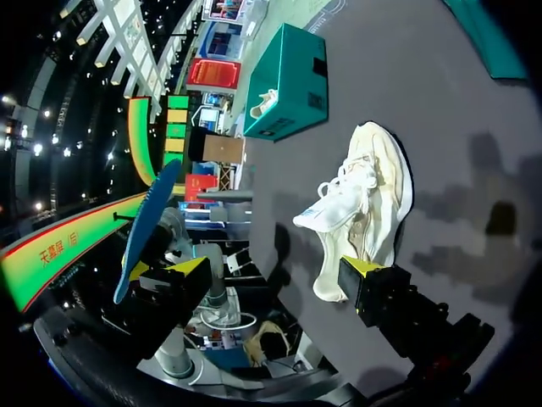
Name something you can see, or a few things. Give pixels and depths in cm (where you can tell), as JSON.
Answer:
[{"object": "shoe", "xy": [368, 204], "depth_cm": 20.2}, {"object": "insole", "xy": [148, 230]}]

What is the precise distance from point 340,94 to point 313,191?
0.26 meters

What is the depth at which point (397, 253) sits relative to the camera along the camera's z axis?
228 millimetres

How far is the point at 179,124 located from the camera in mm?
6122

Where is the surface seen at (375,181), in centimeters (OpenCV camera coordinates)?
(12.6, -1.7, 20.0)

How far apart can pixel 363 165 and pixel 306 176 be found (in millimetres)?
286

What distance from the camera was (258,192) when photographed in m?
0.92

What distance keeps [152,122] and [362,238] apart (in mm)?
8169

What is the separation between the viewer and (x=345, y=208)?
201 mm

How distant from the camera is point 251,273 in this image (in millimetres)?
2002

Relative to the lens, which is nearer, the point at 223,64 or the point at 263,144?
the point at 263,144

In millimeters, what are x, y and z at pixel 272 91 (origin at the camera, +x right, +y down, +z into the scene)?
(-8, -318, 487)

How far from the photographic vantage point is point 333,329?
32.9 cm

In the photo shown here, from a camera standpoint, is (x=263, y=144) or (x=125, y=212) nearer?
(x=263, y=144)

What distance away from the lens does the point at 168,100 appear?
572.3 cm

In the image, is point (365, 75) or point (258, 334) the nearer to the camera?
point (365, 75)

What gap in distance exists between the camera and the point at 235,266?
207.3 cm

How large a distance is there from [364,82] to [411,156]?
0.19 meters
